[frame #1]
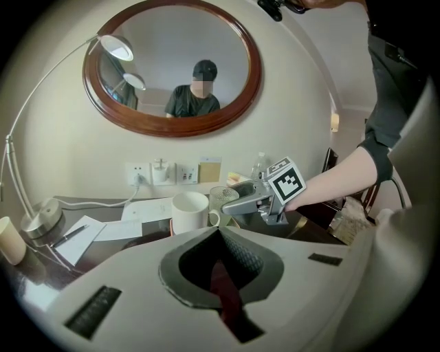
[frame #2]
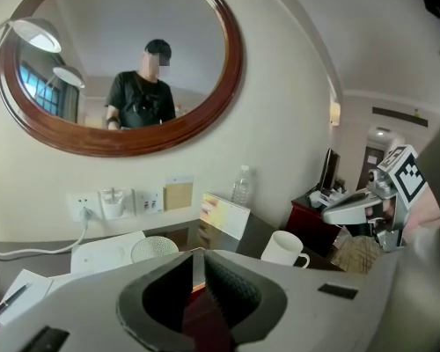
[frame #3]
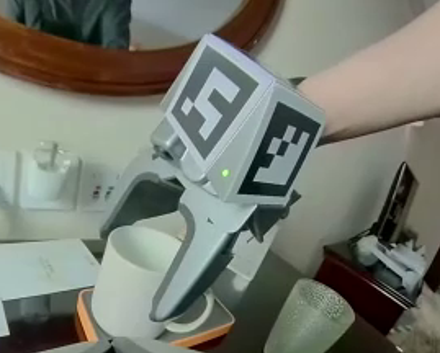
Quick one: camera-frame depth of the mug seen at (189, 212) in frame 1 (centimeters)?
18.7 cm

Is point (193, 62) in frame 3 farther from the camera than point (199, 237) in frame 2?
No

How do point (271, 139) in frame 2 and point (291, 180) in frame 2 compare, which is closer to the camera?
Point (271, 139) in frame 2

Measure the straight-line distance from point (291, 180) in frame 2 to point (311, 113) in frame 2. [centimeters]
62.1 cm

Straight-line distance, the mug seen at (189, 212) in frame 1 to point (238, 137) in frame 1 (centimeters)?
40.2 cm

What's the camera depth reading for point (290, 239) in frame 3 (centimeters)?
94.2 cm

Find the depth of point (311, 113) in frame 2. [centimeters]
102.6 cm

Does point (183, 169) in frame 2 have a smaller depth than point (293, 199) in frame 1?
No

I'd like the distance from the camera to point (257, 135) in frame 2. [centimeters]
60.8 cm

